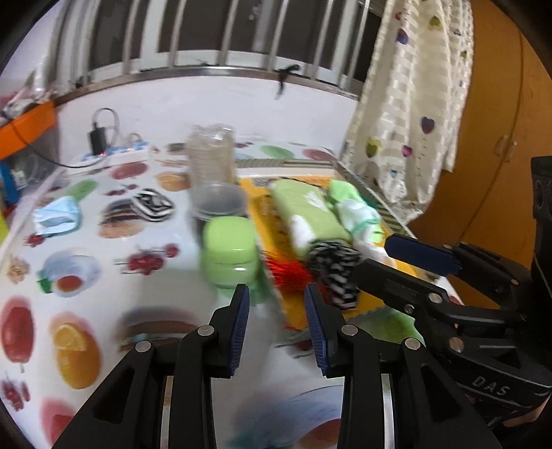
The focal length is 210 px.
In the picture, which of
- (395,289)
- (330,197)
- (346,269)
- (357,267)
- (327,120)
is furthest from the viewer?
(327,120)

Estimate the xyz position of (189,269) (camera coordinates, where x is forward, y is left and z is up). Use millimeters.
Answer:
(223, 96, -38)

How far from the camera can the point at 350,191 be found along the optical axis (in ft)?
0.984

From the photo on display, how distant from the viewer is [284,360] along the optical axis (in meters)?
0.166

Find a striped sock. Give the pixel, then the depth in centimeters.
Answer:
[336,273], 20.4 centimeters

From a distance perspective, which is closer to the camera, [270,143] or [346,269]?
[346,269]

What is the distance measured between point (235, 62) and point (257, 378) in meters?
0.729

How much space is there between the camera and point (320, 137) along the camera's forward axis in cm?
67.0

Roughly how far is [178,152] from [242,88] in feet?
0.830

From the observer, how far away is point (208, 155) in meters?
0.233

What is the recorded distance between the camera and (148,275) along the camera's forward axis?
20.4cm

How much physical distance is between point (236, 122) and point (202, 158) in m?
0.396

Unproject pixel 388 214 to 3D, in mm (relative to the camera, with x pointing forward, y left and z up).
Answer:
(320, -189, 35)

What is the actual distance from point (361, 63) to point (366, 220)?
2.295ft

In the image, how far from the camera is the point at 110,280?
0.184 metres

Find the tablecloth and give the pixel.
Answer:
[86, 276]

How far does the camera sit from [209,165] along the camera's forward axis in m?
0.242

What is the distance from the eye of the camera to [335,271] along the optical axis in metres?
0.204

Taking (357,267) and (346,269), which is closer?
(357,267)
